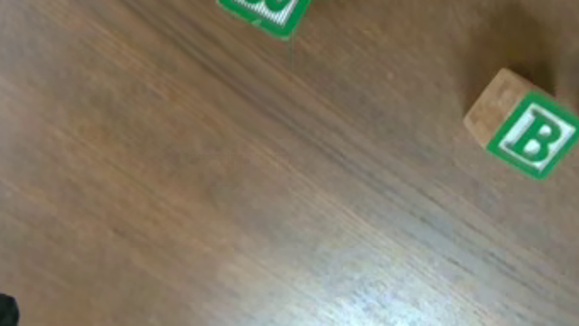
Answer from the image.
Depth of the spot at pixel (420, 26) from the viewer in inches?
around 9.0 inches
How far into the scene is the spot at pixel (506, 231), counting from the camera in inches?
around 10.7 inches
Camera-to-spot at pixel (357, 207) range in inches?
around 10.5 inches
